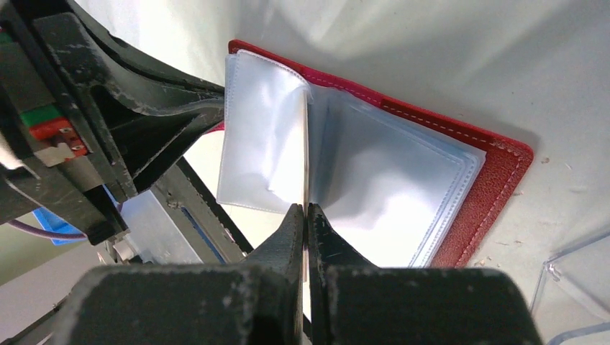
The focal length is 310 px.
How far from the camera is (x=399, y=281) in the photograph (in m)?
0.033

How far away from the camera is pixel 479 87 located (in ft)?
0.352

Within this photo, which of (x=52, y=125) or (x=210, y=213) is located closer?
(x=52, y=125)

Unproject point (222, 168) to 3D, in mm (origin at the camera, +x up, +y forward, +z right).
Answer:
(3, 195, -54)

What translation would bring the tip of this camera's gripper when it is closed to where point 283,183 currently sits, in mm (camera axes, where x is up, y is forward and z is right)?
(11, 41, -14)

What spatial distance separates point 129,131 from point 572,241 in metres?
0.185

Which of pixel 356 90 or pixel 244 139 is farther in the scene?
pixel 244 139

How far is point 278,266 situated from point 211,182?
22.8 centimetres

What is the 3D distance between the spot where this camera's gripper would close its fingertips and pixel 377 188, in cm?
3.6

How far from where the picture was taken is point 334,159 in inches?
6.48

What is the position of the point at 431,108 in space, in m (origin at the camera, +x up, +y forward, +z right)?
(0.026, 0.122, 0.049)

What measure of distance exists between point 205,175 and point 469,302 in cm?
27.9

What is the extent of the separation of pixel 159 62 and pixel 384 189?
0.125 m

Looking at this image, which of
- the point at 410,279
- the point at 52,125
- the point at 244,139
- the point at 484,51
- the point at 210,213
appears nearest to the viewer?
the point at 410,279

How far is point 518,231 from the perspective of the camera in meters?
0.120

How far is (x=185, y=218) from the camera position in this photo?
0.362 meters

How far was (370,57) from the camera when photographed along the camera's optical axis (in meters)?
0.129

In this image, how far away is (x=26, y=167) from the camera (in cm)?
8.3

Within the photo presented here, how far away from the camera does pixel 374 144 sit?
0.143m

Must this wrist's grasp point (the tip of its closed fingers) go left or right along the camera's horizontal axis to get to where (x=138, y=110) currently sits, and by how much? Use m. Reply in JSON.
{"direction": "left", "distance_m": 0.061}

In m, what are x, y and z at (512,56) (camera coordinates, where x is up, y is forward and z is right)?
(0.037, 0.097, 0.065)

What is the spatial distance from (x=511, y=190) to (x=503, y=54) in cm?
4.9

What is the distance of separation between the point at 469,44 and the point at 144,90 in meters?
0.118

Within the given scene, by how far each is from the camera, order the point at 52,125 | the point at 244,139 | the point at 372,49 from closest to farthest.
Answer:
the point at 52,125
the point at 372,49
the point at 244,139

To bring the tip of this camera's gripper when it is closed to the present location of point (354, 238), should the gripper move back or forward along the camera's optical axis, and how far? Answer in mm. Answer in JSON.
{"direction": "forward", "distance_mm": 26}

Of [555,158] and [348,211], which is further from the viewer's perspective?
[348,211]

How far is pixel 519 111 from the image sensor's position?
0.337 feet
